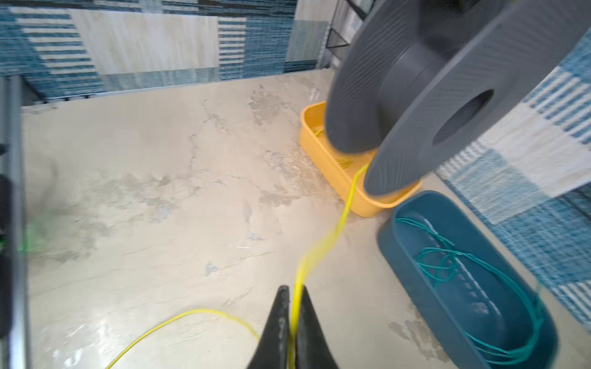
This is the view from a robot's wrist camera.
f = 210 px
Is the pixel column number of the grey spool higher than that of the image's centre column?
yes
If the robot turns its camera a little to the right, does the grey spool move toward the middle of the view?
yes
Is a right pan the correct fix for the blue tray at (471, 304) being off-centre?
yes
